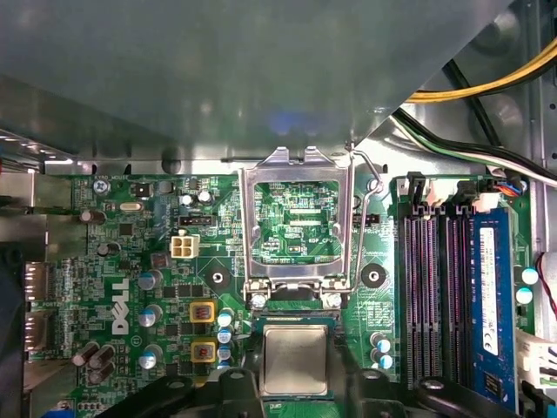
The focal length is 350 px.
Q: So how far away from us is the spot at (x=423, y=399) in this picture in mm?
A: 100
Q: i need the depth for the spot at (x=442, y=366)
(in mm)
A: 163
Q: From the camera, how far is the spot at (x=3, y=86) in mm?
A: 83
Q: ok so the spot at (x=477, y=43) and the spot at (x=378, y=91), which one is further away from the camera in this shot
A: spot at (x=477, y=43)
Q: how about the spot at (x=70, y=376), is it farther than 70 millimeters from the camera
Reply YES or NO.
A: YES.
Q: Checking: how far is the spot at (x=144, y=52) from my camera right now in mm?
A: 68
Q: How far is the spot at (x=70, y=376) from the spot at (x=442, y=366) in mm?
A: 174
